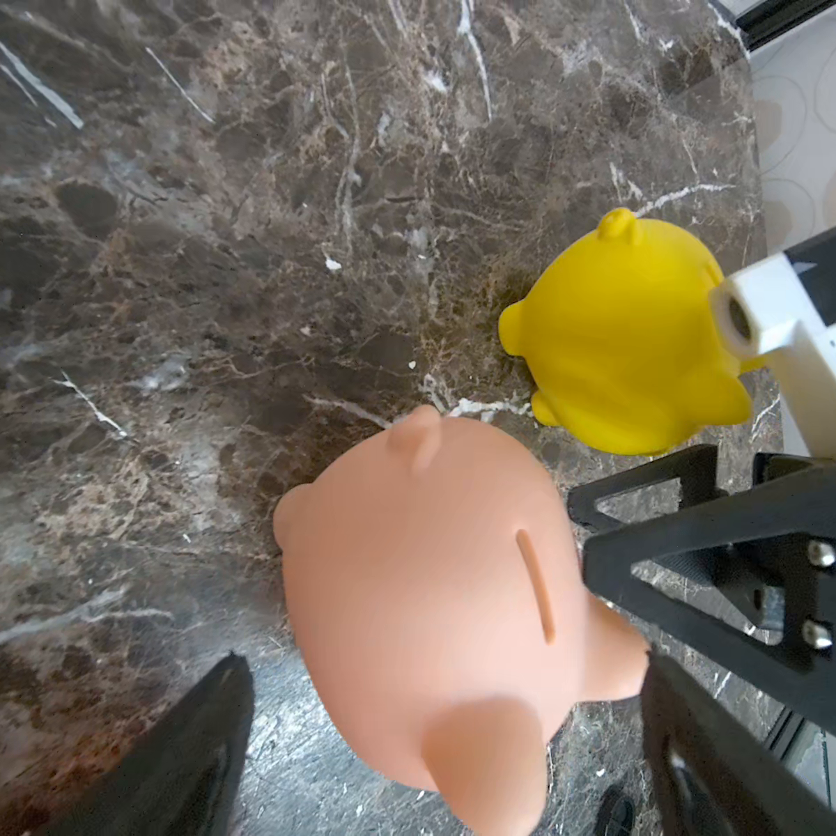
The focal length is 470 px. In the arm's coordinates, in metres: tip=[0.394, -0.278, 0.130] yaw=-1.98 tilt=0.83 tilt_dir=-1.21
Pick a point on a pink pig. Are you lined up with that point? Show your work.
Pink pig: pixel (453, 631)
Where the gripper would land if it went straight down: (356, 628)
Error right in the image ≈ 0.018 m
Error up in the image ≈ 0.000 m
Image right, in the arm's axes = (cos(yaw), sin(yaw)) = (cos(-1.98), sin(-1.98)) = (-0.398, -0.917)
Image up, in the arm's axes = (-sin(yaw), cos(yaw)) = (0.917, -0.398)
Move = error right × image right + error up × image up = 0.018 × (-0.398, -0.917) + 0.000 × (0.917, -0.398) = (-0.007, -0.017) m
Target = tip + move = (0.394, -0.278) + (-0.007, -0.017) = (0.387, -0.295) m
Length of the move = √((-0.007)² + (-0.017)²) = 0.018 m
Lined up (within 0.02 m)? 0.018 < 0.02, so yes
